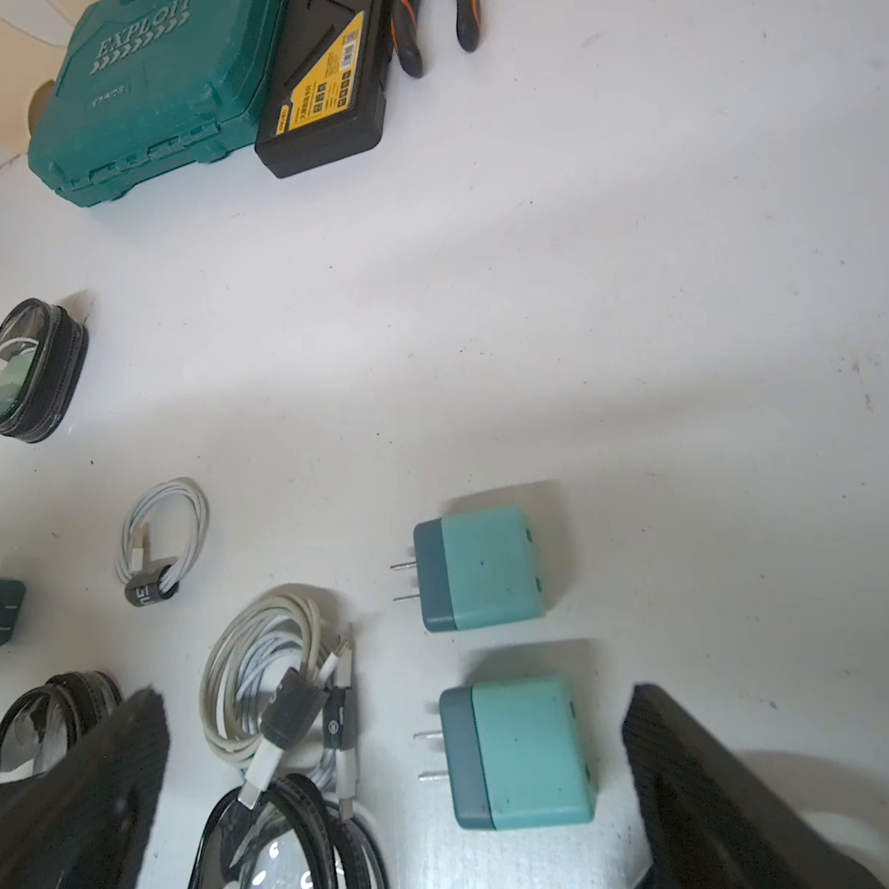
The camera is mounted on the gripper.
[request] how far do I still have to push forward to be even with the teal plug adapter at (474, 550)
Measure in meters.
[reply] 0.094
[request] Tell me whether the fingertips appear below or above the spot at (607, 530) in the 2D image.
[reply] below
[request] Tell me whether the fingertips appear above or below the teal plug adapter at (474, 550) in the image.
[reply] below
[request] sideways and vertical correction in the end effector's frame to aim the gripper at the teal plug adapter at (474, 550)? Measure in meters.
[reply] right by 0.034, then down by 0.038
